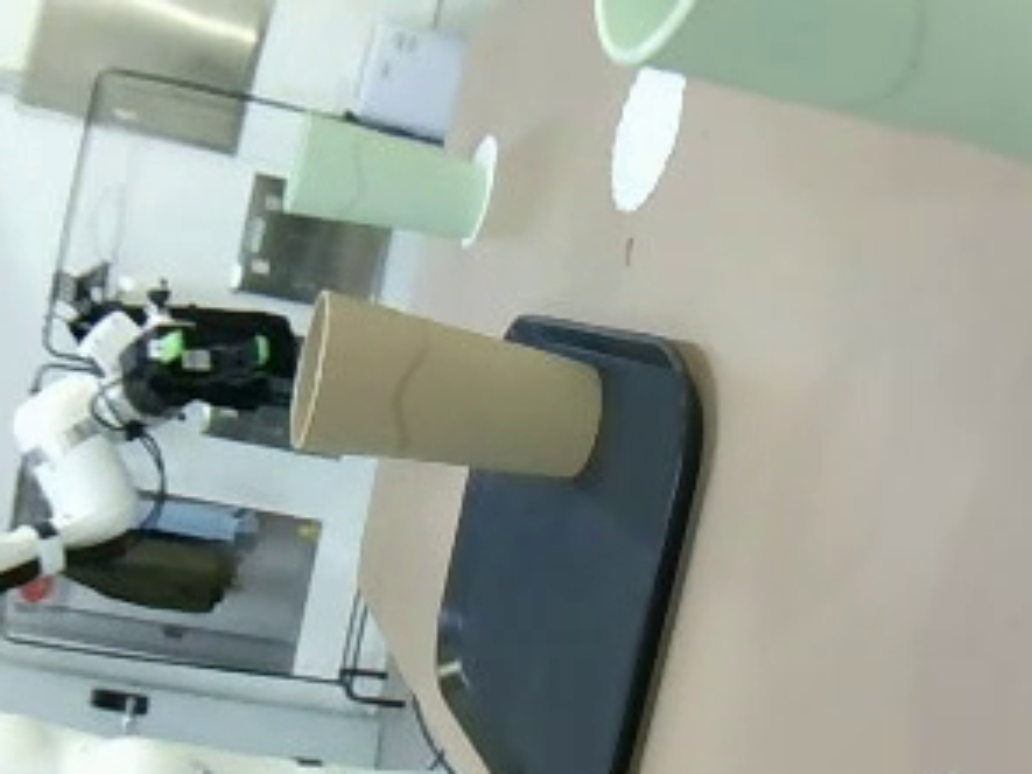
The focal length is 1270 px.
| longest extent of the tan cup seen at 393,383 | 161 mm |
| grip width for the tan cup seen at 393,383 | 70 mm |
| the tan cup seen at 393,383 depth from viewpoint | 639 mm |
